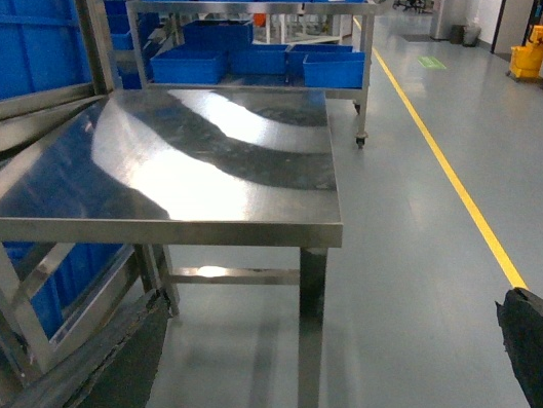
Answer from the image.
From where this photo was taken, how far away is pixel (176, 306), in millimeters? 1445
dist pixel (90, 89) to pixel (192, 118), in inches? 13.6
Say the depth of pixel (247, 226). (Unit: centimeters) 52.3
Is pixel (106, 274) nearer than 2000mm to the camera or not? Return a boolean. true
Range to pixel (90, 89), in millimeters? 1057
